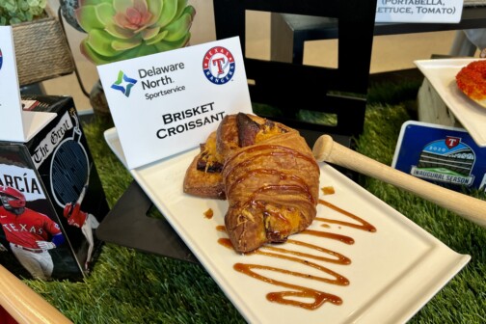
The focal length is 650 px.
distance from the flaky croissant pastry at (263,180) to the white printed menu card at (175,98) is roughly 0.154 metres
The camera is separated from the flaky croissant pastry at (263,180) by 0.549 metres.
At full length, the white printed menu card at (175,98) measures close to 0.139 metres.
